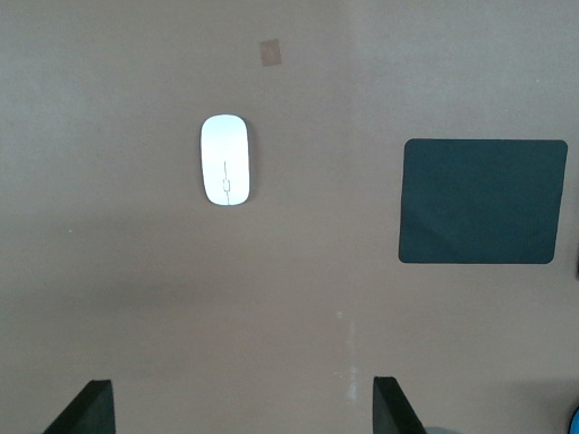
With respect to the gripper, is the mouse located on the left or on the right?
Left.
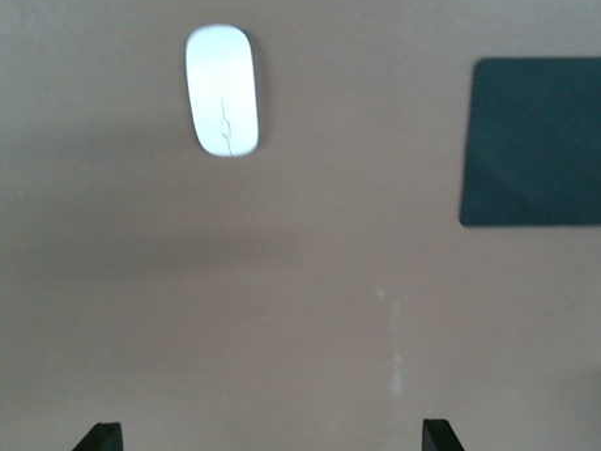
With respect to the gripper, is the mouse @ <220, 56> located on the left or on the right?
Left.
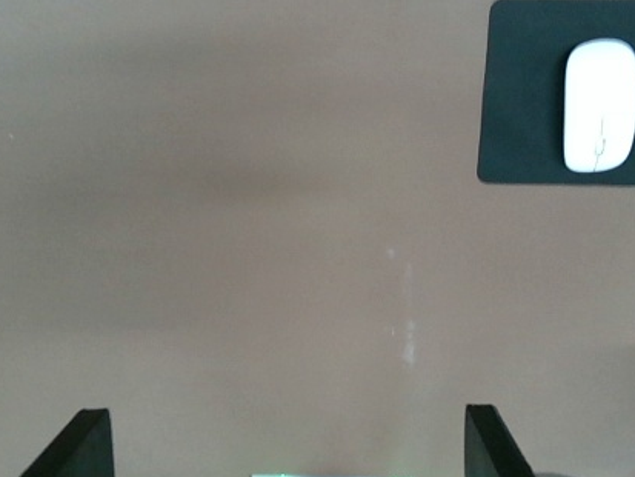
With respect to the gripper, is the white mouse located on the left or on the right?
Right.
